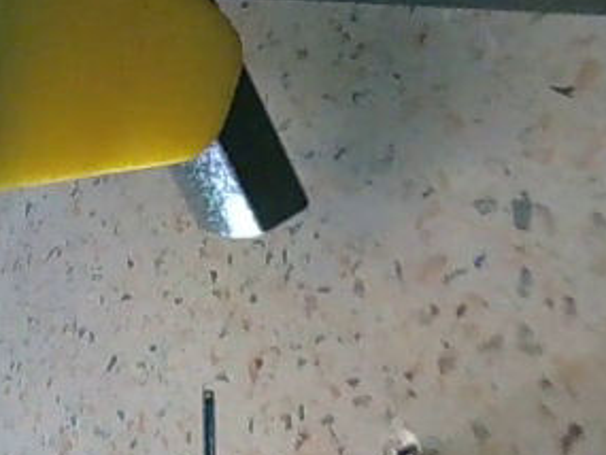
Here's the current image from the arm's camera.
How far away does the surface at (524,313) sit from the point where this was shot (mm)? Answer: approximately 106 mm
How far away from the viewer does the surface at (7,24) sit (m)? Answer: approximately 0.069 m
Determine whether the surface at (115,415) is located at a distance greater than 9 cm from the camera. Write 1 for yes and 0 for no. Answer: 1
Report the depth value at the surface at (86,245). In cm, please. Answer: approximately 19.7 cm
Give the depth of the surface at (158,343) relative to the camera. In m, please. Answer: approximately 0.162 m
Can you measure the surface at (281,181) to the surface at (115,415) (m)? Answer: approximately 0.082 m
